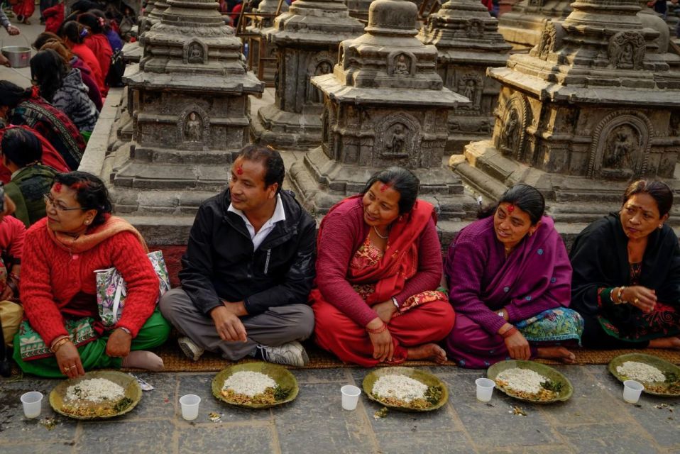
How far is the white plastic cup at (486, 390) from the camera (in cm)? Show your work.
Endpoints: (485, 377), (485, 402)
Actual size ≈ 13.4 cm
Size in the image = 402 - 377 = 25 px
Focal length ≈ 720 px
Distance from the camera = focal length * actual size / size in the image = 720 * 13.4 / 25 = 385.9 cm
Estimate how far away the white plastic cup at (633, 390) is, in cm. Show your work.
Endpoints: (633, 380), (633, 404)
Actual size ≈ 13.3 cm
Size in the image = 404 - 380 = 24 px
Distance from the camera = focal length * actual size / size in the image = 720 * 13.3 / 24 = 399.0 cm
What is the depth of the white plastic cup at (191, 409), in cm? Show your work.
Endpoints: (189, 394), (189, 421)
Actual size ≈ 13.3 cm
Size in the image = 421 - 394 = 27 px
Distance from the camera = focal length * actual size / size in the image = 720 * 13.3 / 27 = 354.7 cm
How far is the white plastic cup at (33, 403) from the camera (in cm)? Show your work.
Endpoints: (31, 391), (31, 419)
Actual size ≈ 13.2 cm
Size in the image = 419 - 391 = 28 px
Distance from the camera = focal length * actual size / size in the image = 720 * 13.2 / 28 = 339.4 cm
